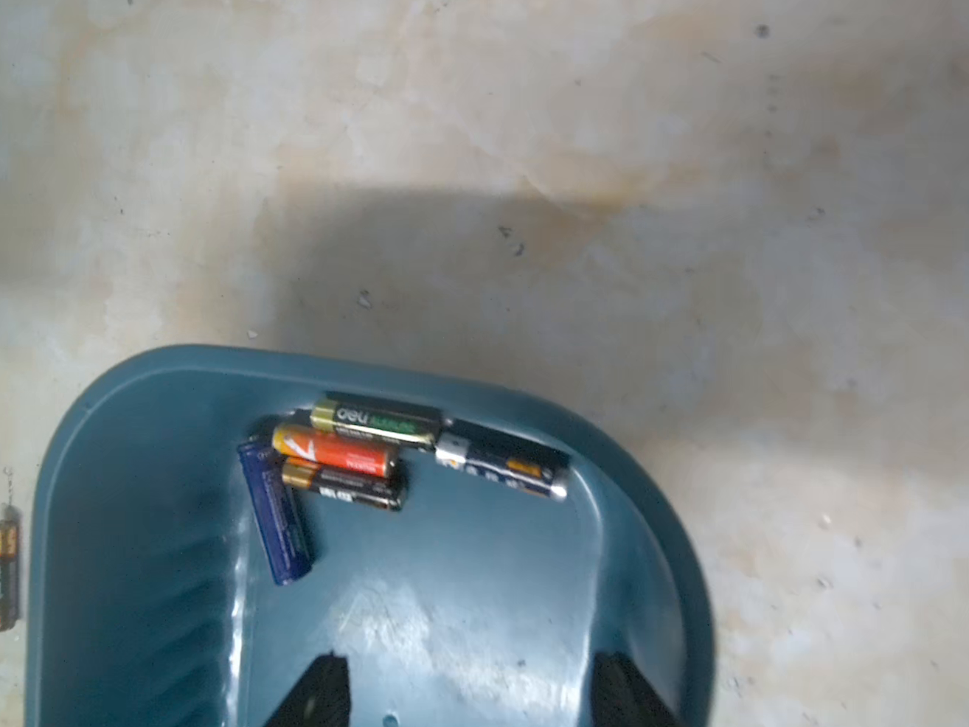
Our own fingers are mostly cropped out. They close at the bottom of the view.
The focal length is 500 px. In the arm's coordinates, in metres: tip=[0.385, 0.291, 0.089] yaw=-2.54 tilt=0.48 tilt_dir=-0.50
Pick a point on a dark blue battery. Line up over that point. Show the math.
Dark blue battery: at (278, 523)
Going straight down, the gripper lands at: (511, 559)
Error right in the image ≈ -0.079 m
Error up in the image ≈ 0.009 m
Image right, in the arm's axes = (cos(yaw), sin(yaw)) = (cos(-2.54), sin(-2.54)) = (-0.824, -0.566)
Image up, in the arm's axes = (-sin(yaw), cos(yaw)) = (0.566, -0.824)
Move = error right * image right + error up * image up = -0.079 * (-0.824, -0.566) + 0.009 * (0.566, -0.824) = (0.070, 0.037) m
New position = tip + move = (0.385, 0.291) + (0.070, 0.037) = (0.455, 0.328) m
Length of the move = sqrt(0.070^2 + 0.037^2) = 0.079 m
Already lined up (within 0.02 m)? 0.079 >= 0.02, so no
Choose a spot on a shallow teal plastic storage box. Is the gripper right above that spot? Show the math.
Shallow teal plastic storage box: at (469, 596)
Going straight down, the gripper lands at: (511, 559)
Error right in the image ≈ -0.014 m
Error up in the image ≈ -0.013 m
Image right, in the arm's axes = (cos(yaw), sin(yaw)) = (cos(-2.54), sin(-2.54)) = (-0.824, -0.566)
Image up, in the arm's axes = (-sin(yaw), cos(yaw)) = (0.566, -0.824)
Move = error right * image right + error up * image up = -0.014 * (-0.824, -0.566) + (-0.013) * (0.566, -0.824) = (0.004, 0.019) m
New position = tip + move = (0.385, 0.291) + (0.004, 0.019) = (0.389, 0.310) m
Length of the move = sqrt(0.004^2 + 0.019^2) = 0.019 m
Lined up (within 0.02 m)? 0.019 < 0.02, so yes
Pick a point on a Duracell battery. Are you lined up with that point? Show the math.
Duracell battery: at (2, 534)
Going straight down, the gripper lands at: (511, 559)
Error right in the image ≈ -0.214 m
Error up in the image ≈ -0.008 m, ignoring height (the point only appears above the landing spot because of the viewpoint)
Image right, in the arm's axes = (cos(yaw), sin(yaw)) = (cos(-2.54), sin(-2.54)) = (-0.824, -0.566)
Image up, in the arm's axes = (-sin(yaw), cos(yaw)) = (0.566, -0.824)
Move = error right * image right + error up * image up = -0.214 * (-0.824, -0.566) + (-0.008) * (0.566, -0.824) = (0.172, 0.128) m
New position = tip + move = (0.385, 0.291) + (0.172, 0.128) = (0.557, 0.419) m
Length of the move = sqrt(0.172^2 + 0.128^2) = 0.214 m
Lined up (within 0.02 m)? 0.214 >= 0.02, so no
